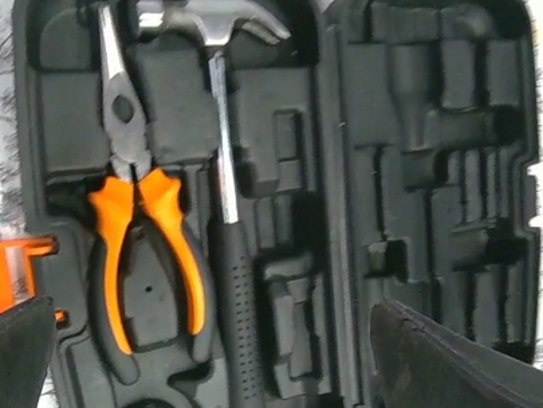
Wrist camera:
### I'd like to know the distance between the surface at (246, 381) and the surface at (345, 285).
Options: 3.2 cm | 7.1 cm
7.1 cm

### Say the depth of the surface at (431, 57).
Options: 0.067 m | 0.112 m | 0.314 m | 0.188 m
0.314 m

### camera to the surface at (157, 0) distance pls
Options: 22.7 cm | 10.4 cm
22.7 cm

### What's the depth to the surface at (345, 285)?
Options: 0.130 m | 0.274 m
0.274 m

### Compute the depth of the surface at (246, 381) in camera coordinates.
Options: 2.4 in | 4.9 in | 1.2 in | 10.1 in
10.1 in

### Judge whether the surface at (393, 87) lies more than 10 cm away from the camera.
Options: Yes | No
Yes

